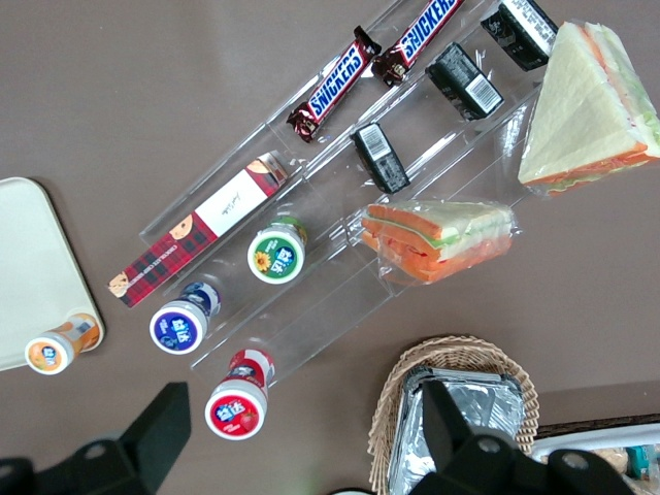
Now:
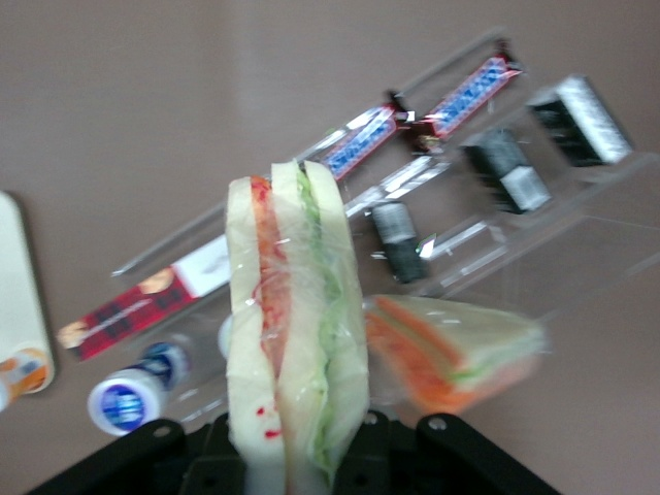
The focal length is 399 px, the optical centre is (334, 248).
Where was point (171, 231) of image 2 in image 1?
[183, 190]
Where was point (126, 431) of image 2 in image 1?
[183, 351]
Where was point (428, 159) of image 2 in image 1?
[400, 86]
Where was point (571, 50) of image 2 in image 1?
out of view
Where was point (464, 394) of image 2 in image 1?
[449, 259]
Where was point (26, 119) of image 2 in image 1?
[33, 107]
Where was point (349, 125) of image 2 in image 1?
[325, 67]
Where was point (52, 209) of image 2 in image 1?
[73, 187]
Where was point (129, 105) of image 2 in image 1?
[124, 80]
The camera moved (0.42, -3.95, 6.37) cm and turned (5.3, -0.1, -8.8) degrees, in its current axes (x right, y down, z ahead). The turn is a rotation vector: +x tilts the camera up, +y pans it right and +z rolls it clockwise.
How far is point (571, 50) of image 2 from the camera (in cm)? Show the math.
Same point in image 1: out of view, so can't triangulate
Depth ~ 43.4 cm
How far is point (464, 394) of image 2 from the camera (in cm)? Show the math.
Same point in image 1: (449, 259)
Lens distortion: small
Corrected for the turn = (449, 259) rotated by (-5.3, 0.1, 8.8) degrees = (445, 314)
Parallax in y = 314 - 394 = -80 px
Pixels from centre = 314 - 248 = 66 px
Depth = (focal length * move down - pixels from centre * move ahead) / parallax = (399 * (-3.95) - 66 * 6.37) / (-80) = (-1576.05 - 420.42) / (-80) = -1996.47 / (-80) = 25.0 cm
